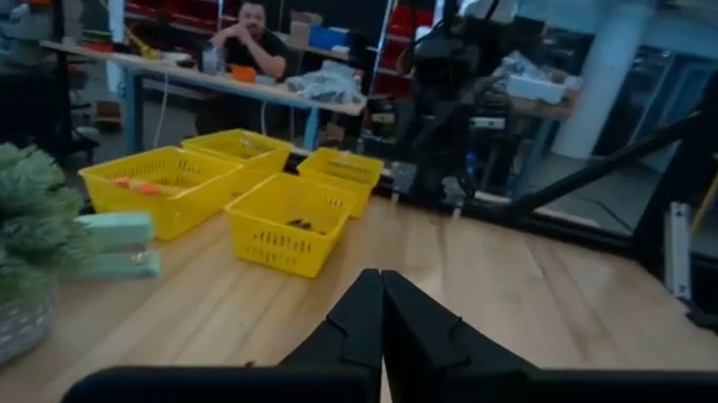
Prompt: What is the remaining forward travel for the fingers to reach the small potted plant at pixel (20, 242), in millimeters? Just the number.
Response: 103

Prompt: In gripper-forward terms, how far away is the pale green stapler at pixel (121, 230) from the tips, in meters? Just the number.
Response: 0.219

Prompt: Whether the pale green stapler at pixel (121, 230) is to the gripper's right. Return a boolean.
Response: False

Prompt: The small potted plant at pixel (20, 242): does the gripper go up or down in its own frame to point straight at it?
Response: down

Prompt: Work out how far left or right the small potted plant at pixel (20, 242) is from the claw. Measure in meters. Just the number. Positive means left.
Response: 0.190

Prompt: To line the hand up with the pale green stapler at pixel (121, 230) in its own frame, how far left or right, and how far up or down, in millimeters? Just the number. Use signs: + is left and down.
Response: 204, 66

